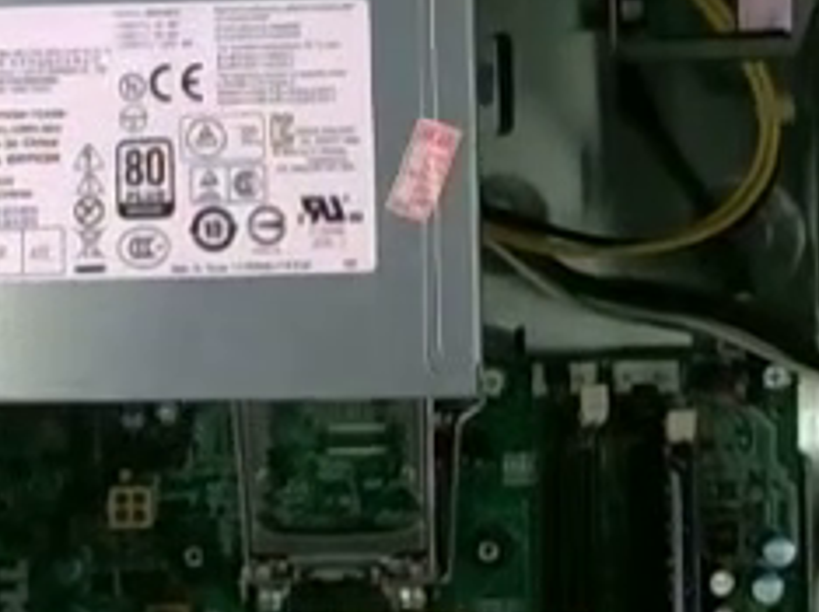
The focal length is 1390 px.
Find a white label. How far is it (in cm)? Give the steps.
Pixel: (64, 141)
Endpoints: (120, 10), (127, 279)
Apparent span = sqrt((127 - 120)^2 + (279 - 10)^2) = 269 px
Actual span: about 4.2 cm
Distance = focal length * actual span / apparent span = 1390 * 4.2 / 269 = 21.7 cm
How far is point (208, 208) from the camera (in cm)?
21.4
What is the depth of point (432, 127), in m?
0.214
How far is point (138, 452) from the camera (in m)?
0.353
